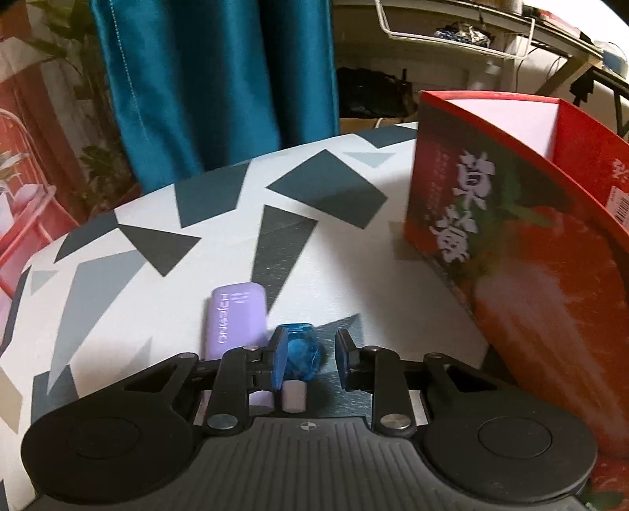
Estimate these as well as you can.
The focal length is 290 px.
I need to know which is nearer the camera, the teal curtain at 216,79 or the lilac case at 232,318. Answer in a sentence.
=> Between the lilac case at 232,318 and the teal curtain at 216,79, the nearer to the camera turns out to be the lilac case.
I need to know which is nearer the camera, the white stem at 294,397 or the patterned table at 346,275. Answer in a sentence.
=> Between the patterned table at 346,275 and the white stem at 294,397, the nearer to the camera turns out to be the white stem.
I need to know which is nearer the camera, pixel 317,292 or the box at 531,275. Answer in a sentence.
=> Between the box at 531,275 and pixel 317,292, the nearer to the camera turns out to be the box at 531,275.
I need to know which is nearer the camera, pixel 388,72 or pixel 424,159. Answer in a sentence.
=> Between pixel 424,159 and pixel 388,72, the nearer to the camera turns out to be pixel 424,159.
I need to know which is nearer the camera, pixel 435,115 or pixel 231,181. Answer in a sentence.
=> Between pixel 231,181 and pixel 435,115, the nearer to the camera turns out to be pixel 435,115.
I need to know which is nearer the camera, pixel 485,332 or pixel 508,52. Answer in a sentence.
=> Between pixel 508,52 and pixel 485,332, the nearer to the camera turns out to be pixel 485,332.
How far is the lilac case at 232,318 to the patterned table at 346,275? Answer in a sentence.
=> In the real scene, the lilac case at 232,318 and the patterned table at 346,275 are separated by 9.2 cm, point to point.
